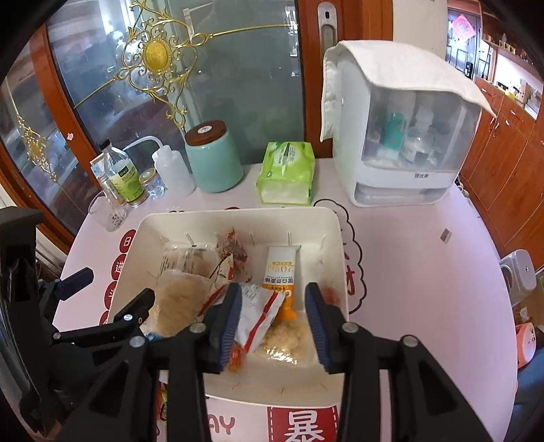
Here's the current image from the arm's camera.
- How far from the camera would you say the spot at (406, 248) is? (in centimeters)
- 31.5 centimetres
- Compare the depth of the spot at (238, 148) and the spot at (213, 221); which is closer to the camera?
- The spot at (213, 221)
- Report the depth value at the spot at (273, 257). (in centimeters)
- 31.1 centimetres
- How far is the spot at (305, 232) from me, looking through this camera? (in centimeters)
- 31.4 centimetres
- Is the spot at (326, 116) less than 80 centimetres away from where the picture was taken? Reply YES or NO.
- YES
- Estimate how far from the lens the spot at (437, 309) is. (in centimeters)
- 24.4 centimetres
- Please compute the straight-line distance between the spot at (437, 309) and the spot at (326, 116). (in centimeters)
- 40.1 centimetres
